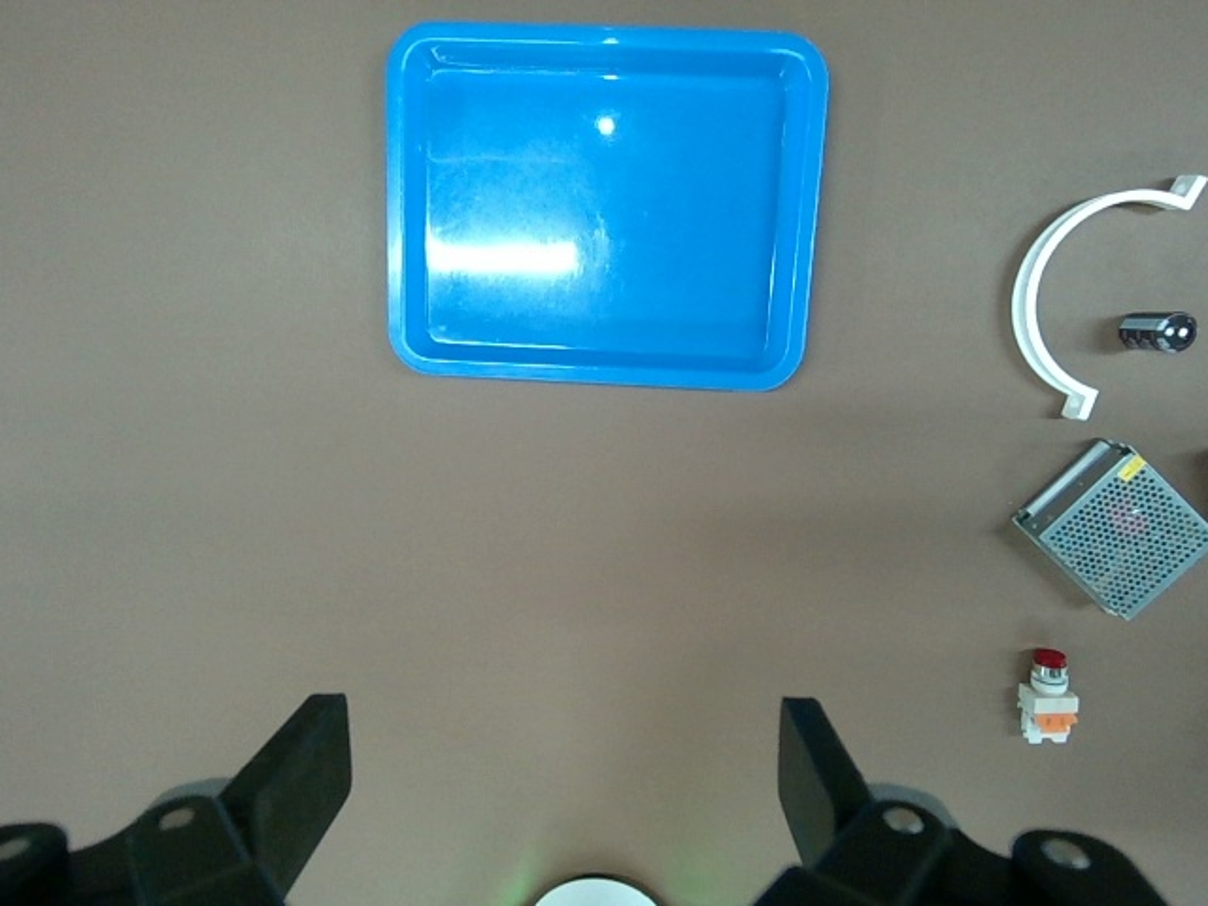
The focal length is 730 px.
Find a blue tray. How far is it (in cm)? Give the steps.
Position in the image: (601, 189)
Edge pixels: (388, 196), (816, 214)
Apparent size = sqrt((816 - 388)**2 + (214 - 196)**2) = 428 px
Physical size ~ 33.6 cm
Distance from the camera = focal length * physical size / apparent size = 730 * 33.6 / 428 = 57.3 cm
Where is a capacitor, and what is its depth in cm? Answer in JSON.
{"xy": [1167, 331], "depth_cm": 54.7}
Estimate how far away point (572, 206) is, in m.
0.592
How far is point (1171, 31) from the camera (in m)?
0.550
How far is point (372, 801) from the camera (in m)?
0.709
